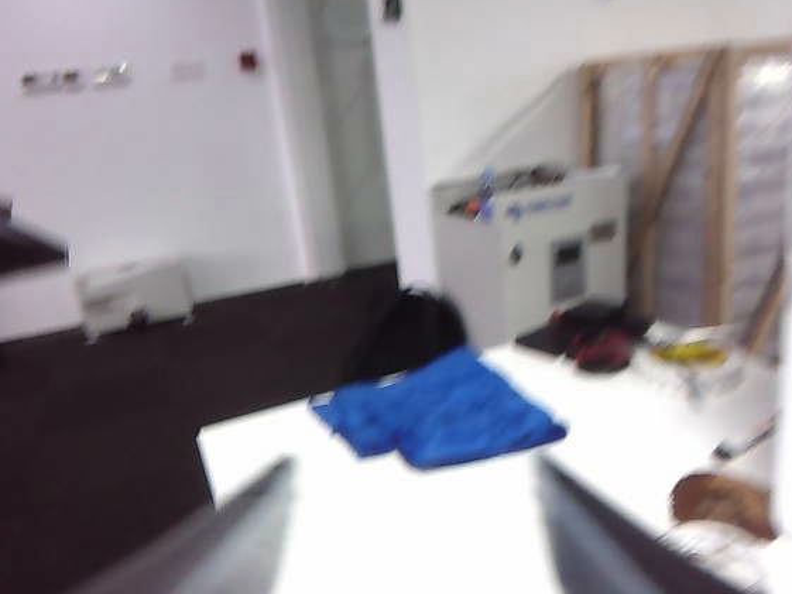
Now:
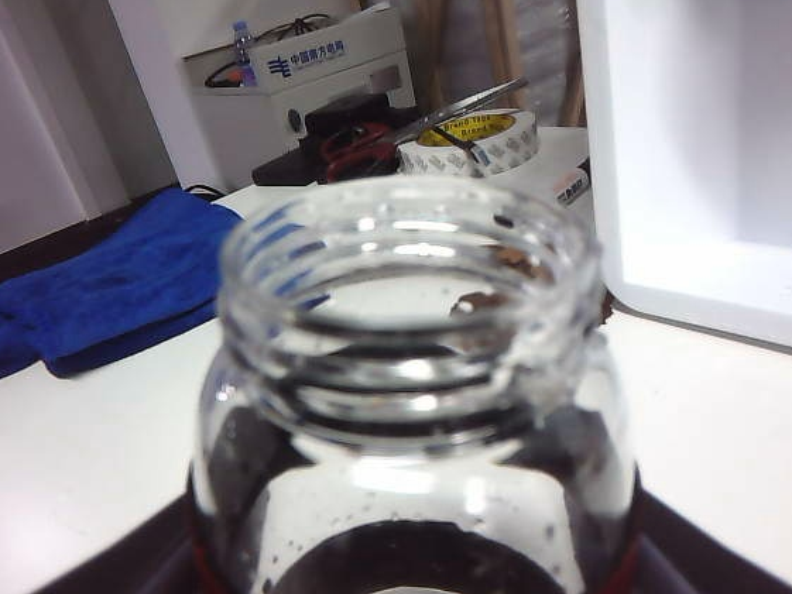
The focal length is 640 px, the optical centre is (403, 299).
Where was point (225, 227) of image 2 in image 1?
[505, 394]
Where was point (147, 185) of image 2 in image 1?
[362, 261]
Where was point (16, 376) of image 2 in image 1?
[383, 458]
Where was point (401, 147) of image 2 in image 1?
[635, 355]
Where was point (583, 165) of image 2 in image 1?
[770, 420]
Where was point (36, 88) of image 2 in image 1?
[299, 169]
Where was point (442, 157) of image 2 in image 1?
[665, 376]
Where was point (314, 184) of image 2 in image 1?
[562, 357]
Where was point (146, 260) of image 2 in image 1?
[459, 404]
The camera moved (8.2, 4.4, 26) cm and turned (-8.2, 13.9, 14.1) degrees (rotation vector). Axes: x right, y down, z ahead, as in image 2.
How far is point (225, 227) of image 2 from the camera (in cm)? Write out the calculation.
Match in image 1: (505, 394)
Lens distortion: small
Without the rotation = (505, 394) rotated by (8.2, -13.9, -14.1) degrees = (358, 293)
Shift in x = 358 - 225 = 133 px
Pixels from centre = 358 - 403 = -45 px
Depth = (focal length × move right - pixels from centre × move ahead) / shift = (640 × 8.2 - (-45) × 26) / 133 = (5248 - (-1170)) / 133 = 6418 / 133 = 48.3 cm
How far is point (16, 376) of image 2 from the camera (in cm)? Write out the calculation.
Match in image 1: (383, 458)
Lens distortion: small
Without the rotation = (383, 458) rotated by (8.2, -13.9, -14.1) degrees = (256, 387)
Shift in x = 256 - 16 = 240 px
Pixels from centre = 256 - 403 = -147 px
Depth = (focal length × move right - pixels from centre × move ahead) / shift = (640 × 8.2 - (-147) × 26) / 240 = (5248 - (-3822)) / 240 = 9070 / 240 = 37.8 cm
